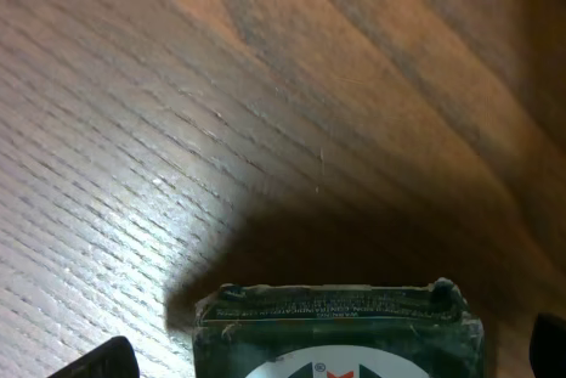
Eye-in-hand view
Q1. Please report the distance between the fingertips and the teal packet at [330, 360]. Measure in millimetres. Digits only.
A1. 14

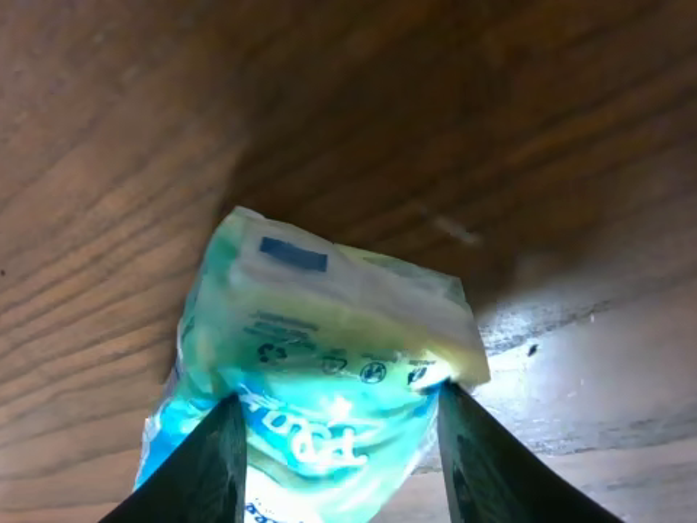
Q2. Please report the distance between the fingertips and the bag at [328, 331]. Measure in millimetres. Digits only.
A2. 25

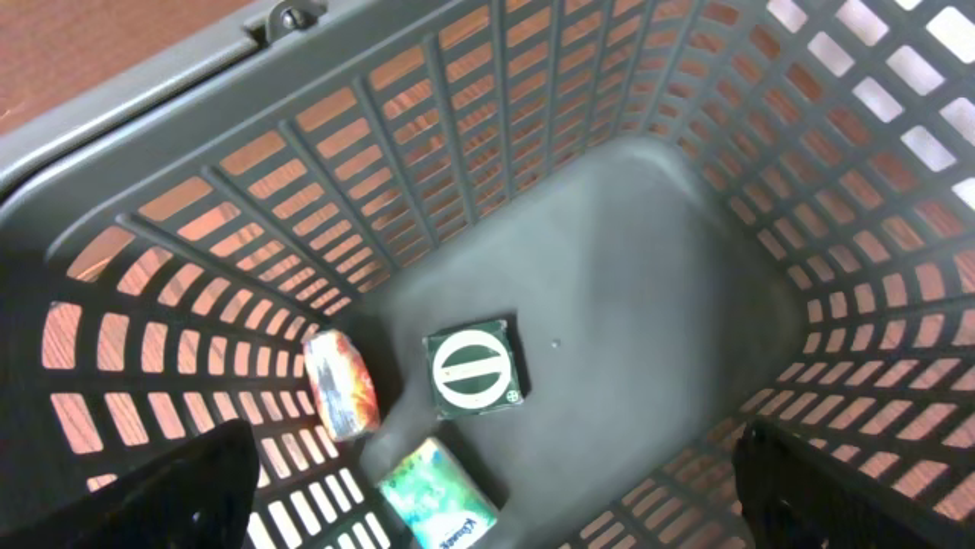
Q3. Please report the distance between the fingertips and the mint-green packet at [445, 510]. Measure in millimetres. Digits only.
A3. 271

